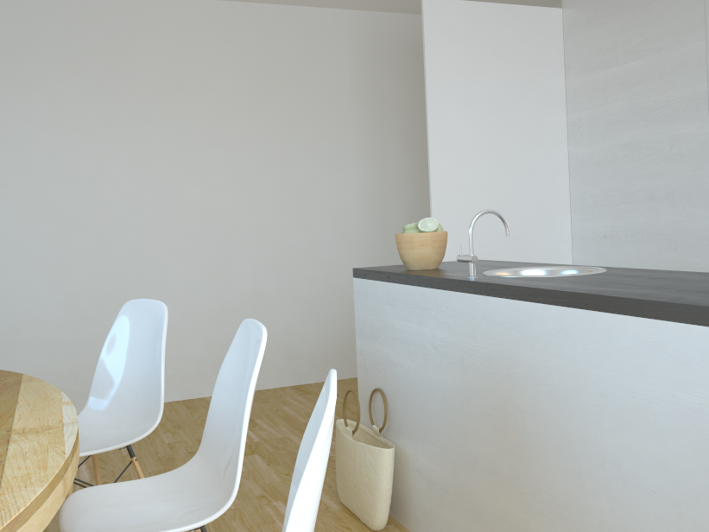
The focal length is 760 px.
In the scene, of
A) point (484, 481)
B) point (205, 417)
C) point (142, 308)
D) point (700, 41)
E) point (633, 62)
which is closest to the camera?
point (484, 481)

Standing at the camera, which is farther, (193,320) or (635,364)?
(193,320)

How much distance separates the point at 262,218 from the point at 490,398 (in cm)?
336

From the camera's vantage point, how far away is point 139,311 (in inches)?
110

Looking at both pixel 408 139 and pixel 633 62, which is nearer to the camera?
pixel 633 62

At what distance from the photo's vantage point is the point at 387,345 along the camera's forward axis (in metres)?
2.94

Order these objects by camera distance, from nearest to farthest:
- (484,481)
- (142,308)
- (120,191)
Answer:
1. (484,481)
2. (142,308)
3. (120,191)

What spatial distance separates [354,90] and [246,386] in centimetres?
395

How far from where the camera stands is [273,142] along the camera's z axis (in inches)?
211

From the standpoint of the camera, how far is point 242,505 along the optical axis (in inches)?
126

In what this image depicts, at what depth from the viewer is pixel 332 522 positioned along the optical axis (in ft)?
9.76

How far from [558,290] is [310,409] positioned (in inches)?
121

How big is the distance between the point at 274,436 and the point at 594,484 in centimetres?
261

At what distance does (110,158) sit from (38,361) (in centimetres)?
136

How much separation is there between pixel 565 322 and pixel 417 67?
420 cm

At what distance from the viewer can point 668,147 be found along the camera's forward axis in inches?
153

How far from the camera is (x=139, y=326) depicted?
2.79m

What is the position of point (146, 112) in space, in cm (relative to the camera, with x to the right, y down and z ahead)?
(-137, -101, 505)

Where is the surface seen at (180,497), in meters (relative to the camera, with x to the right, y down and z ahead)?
(-0.45, 0.60, 2.02)

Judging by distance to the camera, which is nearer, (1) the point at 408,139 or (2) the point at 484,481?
(2) the point at 484,481

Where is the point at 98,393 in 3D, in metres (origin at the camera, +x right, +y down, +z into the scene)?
(-0.93, 0.46, 2.83)

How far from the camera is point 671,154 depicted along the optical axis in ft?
12.7

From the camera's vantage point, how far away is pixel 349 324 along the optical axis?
5.63 metres
